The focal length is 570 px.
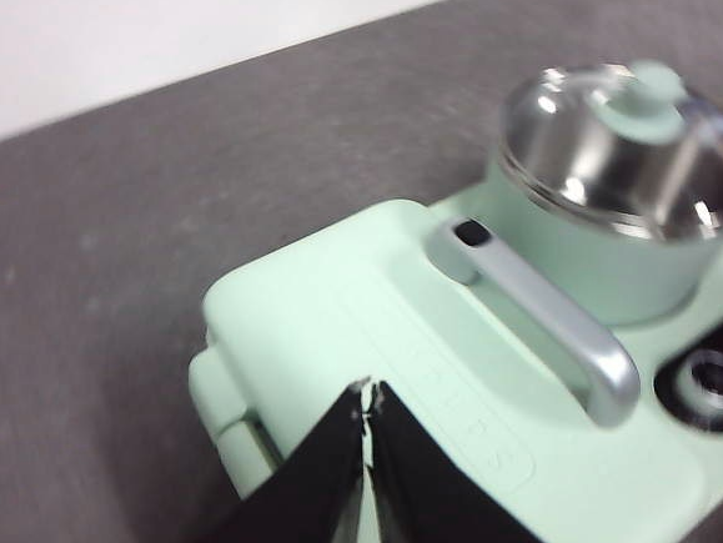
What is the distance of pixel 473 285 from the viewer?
1.093 feet

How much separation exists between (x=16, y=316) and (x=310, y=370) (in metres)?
0.274

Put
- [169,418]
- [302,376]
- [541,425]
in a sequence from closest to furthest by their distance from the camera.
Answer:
[541,425] → [302,376] → [169,418]

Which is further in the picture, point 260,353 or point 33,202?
point 33,202

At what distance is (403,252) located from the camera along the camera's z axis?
35.9 cm

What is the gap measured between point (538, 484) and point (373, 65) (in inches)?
21.55

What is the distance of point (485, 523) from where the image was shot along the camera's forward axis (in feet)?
0.235

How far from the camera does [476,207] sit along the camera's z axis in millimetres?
430

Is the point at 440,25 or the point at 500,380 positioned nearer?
the point at 500,380

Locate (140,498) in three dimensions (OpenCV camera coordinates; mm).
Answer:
(-134, 138, 350)

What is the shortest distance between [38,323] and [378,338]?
0.925 ft

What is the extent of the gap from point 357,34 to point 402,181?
0.296 metres

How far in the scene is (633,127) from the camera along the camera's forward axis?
1.053 feet

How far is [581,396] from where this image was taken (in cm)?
28.4

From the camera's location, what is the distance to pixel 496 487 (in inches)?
10.29

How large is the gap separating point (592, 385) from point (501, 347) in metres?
0.054

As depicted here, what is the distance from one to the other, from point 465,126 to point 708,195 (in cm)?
29.6

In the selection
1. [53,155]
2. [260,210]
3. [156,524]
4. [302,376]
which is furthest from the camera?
[53,155]

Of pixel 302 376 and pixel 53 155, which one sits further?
pixel 53 155

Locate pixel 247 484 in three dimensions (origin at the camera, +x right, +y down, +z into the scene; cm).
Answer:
(-5.6, 10.6, 28.4)

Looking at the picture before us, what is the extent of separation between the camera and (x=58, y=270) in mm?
472

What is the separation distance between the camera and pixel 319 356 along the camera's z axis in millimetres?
311

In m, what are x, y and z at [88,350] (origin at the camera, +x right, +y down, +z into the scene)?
(-0.200, 0.058, 0.420)
